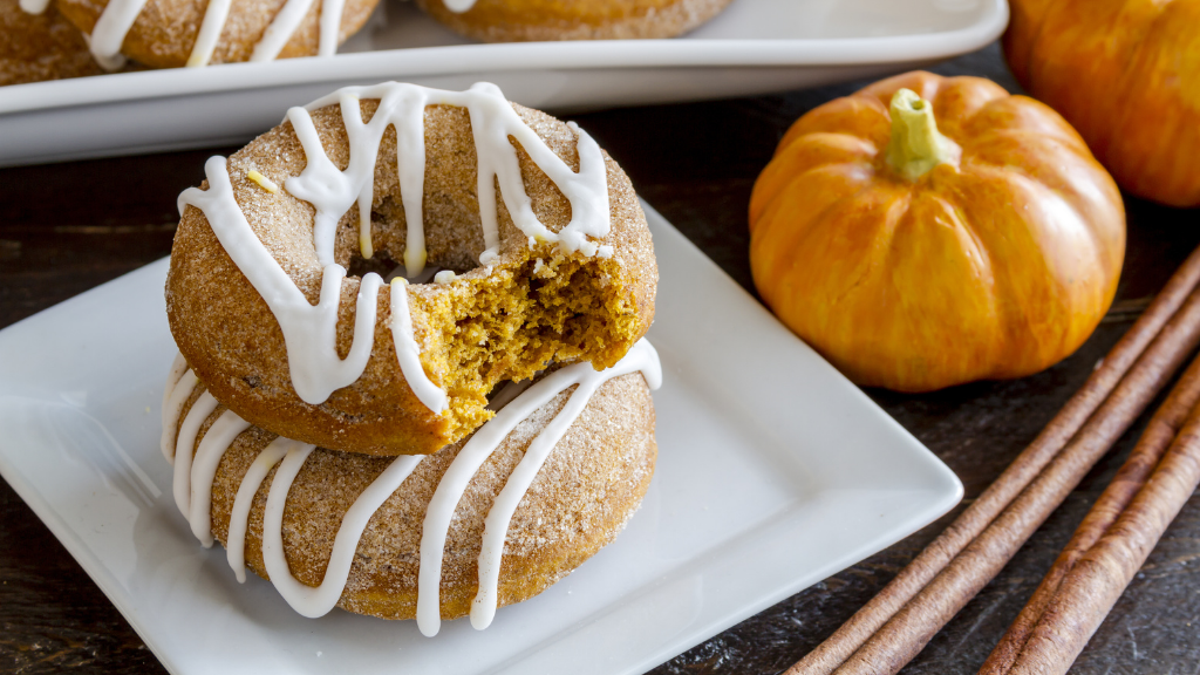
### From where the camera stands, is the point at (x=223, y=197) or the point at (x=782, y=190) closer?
the point at (x=223, y=197)

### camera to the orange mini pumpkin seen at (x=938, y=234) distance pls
28.2 cm

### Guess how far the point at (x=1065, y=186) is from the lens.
28.9 cm

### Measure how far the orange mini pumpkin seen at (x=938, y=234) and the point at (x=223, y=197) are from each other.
13.2 cm

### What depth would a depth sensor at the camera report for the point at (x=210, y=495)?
25.6 cm

